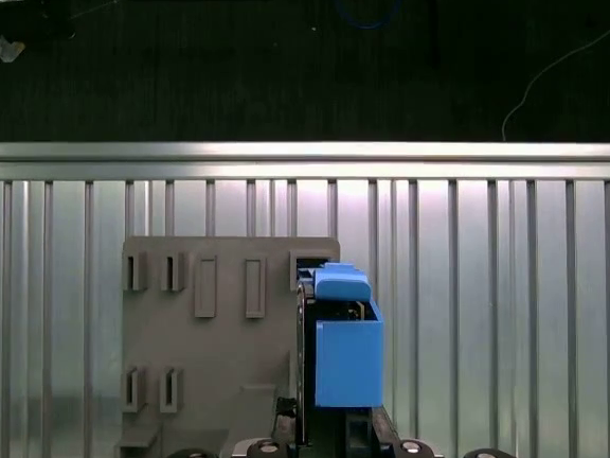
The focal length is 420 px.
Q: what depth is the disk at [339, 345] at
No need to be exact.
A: 0.11 m
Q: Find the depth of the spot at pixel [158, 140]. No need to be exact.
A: 1.21 m
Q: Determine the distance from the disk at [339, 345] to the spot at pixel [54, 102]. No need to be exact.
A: 1.38 m
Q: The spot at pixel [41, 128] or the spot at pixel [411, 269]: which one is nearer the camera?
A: the spot at pixel [411, 269]
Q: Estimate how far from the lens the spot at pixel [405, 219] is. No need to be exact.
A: 0.41 m
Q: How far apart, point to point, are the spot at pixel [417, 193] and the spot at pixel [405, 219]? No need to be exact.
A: 0.03 m
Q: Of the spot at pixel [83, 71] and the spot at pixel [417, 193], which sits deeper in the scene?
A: the spot at pixel [83, 71]
